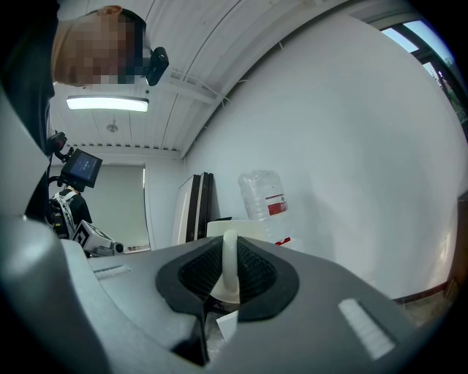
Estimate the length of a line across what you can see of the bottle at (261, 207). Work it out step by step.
Real size ≈ 23.8 cm
Endpoints: (247, 212), (286, 201)
Size in the image = √((286 - 247)² + (212 - 201)²) = 41 px
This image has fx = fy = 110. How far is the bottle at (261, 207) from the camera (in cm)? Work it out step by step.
Distance from the camera = focal length × real size / size in the image = 110 × 23.8 / 41 = 63.9 cm
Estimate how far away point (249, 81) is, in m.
1.158
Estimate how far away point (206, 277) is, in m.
0.073
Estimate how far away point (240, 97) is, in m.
1.285
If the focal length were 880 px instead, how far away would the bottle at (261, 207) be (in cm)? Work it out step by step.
Distance from the camera = focal length × real size / size in the image = 880 × 23.8 / 41 = 510.8 cm
